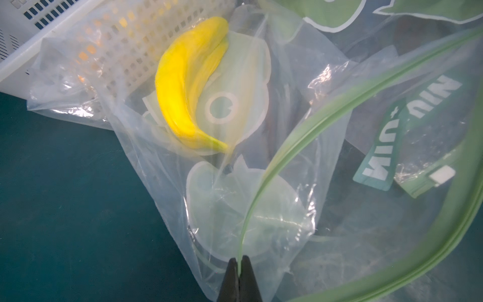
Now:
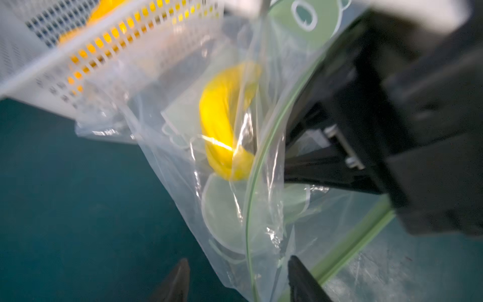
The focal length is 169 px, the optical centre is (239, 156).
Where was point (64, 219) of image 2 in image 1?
[70, 225]
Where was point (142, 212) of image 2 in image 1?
[153, 217]
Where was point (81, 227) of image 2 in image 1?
[88, 235]
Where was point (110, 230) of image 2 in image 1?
[119, 238]
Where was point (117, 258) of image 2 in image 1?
[127, 271]
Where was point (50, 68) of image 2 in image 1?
[40, 53]
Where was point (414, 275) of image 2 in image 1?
out of view
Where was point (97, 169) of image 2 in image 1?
[103, 169]
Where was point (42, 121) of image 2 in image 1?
[46, 118]
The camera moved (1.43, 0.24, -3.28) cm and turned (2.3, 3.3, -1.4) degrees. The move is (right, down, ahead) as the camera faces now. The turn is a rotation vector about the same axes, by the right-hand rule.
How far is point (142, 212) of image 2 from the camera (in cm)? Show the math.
Match in image 1: (153, 217)
Lens distortion: small
With the camera's turn undone = (153, 217) rotated by (-2.3, -3.3, 1.4) degrees = (137, 225)
Parallax in y = 225 - 212 = 13 px
Pixels from centre = 225 - 156 = 69 px
Depth = (focal length × move down - pixels from centre × move ahead) / parallax = (169 × 0.24 - 69 × (-3.28)) / 13 = (40.56 - (-226.32)) / 13 = 266.88 / 13 = 20.5 cm
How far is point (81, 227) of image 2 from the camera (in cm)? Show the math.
Match in image 1: (88, 235)
Lens distortion: small, but non-square pixels can throw off triangulation
Depth by eye ≈ 20.3 cm
